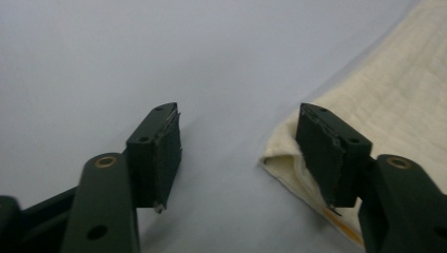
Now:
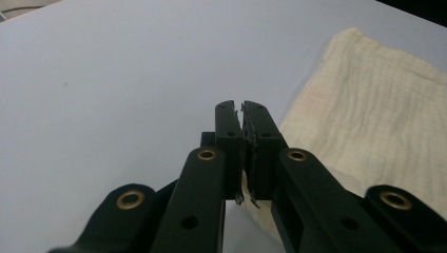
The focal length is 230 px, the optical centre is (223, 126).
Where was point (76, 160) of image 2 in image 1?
[173, 16]
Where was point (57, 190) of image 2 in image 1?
[155, 37]
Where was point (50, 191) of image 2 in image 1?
[148, 37]
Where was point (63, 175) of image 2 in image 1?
[161, 26]
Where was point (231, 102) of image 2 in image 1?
moved
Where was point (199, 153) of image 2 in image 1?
on the gripper
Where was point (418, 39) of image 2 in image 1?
out of view
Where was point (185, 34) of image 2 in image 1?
out of view
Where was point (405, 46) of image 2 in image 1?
out of view
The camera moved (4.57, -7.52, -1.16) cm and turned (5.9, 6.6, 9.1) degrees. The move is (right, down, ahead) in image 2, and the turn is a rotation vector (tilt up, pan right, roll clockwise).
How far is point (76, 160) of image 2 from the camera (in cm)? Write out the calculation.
Same point in image 1: (173, 16)
Lens distortion: small
With the camera's turn undone = (173, 16) rotated by (-5.9, -6.6, -9.1) degrees = (132, 52)
Parallax in y = 52 - 160 = -108 px
Pixels from centre = 52 - 126 = -74 px
Depth = (focal length * move down - pixels from centre * move ahead) / parallax = (230 * (-7.52) - (-74) * (-1.16)) / (-108) = (-1729.6 - 85.84) / (-108) = -1815.44 / (-108) = 16.8 cm
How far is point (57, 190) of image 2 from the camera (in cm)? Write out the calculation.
Same point in image 1: (155, 37)
Lens distortion: small
With the camera's turn undone = (155, 37) rotated by (-5.9, -6.6, -9.1) degrees = (116, 74)
Parallax in y = 74 - 190 = -116 px
Pixels from centre = 74 - 126 = -52 px
Depth = (focal length * move down - pixels from centre * move ahead) / parallax = (230 * (-7.52) - (-52) * (-1.16)) / (-116) = (-1729.6 - 60.32) / (-116) = -1789.92 / (-116) = 15.4 cm
